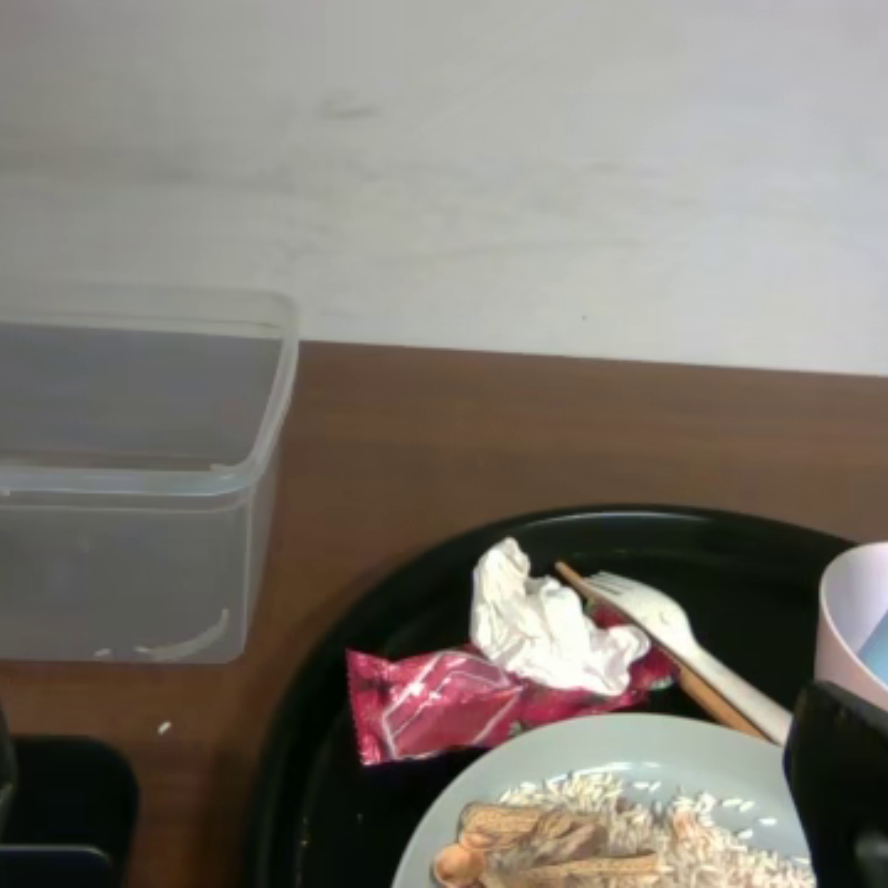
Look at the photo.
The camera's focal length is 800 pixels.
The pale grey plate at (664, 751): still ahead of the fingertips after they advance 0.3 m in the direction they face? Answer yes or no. No
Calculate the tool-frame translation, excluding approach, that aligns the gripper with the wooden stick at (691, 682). You'd move 0.115 m right and 0.154 m down.
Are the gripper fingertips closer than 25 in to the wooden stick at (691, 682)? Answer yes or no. Yes
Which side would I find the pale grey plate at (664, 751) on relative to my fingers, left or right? That's right.
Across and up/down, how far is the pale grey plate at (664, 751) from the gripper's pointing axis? Go 0.093 m right and 0.152 m down.
